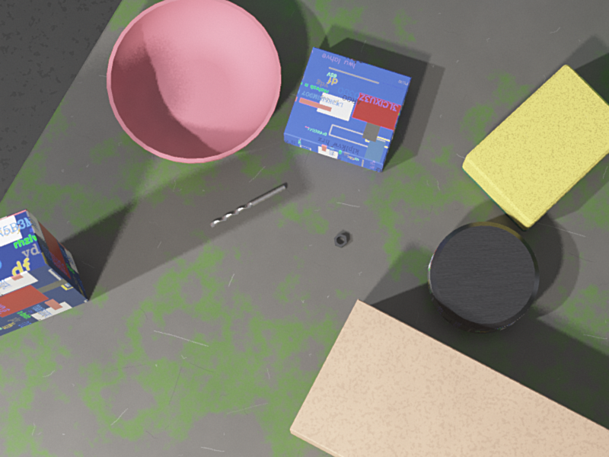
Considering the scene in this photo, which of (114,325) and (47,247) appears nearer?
(47,247)

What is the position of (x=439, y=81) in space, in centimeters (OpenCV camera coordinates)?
(11.1, -12.0, 114.0)

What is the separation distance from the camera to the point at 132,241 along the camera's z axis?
111.5cm

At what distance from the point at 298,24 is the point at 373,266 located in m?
0.21

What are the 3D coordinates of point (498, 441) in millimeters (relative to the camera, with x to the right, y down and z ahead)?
(142, 156, 1015)

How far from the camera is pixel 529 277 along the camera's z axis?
1.07m

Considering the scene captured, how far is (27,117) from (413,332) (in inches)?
41.23

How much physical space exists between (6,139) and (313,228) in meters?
0.93

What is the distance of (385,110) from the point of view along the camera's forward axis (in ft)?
3.63

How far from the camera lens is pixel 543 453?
1014mm

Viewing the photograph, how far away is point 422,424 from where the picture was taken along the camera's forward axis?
101.8cm

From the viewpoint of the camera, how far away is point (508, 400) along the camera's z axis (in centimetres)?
102.1

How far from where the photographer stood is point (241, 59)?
1.14 m

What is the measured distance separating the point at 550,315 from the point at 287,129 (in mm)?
256

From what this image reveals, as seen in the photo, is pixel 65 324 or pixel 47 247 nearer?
pixel 47 247

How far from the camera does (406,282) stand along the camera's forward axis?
1.11 m
